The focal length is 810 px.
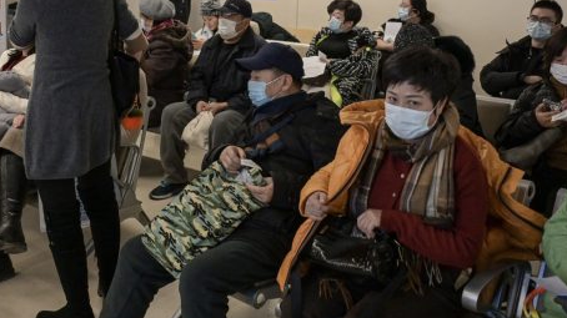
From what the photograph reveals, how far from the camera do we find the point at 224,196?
2646 mm

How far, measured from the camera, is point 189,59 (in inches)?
214

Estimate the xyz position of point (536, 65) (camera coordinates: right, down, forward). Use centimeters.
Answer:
(142, -53, 472)

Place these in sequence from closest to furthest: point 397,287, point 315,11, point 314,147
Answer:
point 397,287 < point 314,147 < point 315,11

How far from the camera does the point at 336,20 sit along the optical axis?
19.1ft

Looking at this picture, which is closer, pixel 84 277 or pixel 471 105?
pixel 84 277

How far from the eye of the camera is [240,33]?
15.8 feet

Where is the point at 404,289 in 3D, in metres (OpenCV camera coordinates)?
(0.34, 0.37, 2.35)

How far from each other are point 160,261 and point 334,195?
0.63 meters

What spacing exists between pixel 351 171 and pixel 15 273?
2.08m

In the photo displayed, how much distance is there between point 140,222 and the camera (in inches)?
163

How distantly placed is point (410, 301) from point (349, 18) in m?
3.78

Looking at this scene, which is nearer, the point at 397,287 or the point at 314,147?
the point at 397,287

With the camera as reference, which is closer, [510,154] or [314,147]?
[314,147]

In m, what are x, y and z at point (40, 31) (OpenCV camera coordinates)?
(-0.86, -0.45, 2.81)

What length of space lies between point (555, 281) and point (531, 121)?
1406mm

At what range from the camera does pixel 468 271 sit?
250 cm

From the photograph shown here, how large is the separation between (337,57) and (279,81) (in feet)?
10.1

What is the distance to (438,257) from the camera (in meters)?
2.30

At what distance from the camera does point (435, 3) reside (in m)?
6.95

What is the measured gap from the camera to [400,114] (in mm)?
2403

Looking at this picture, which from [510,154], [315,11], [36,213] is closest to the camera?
[510,154]

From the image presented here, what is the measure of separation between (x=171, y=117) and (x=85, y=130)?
2.16m
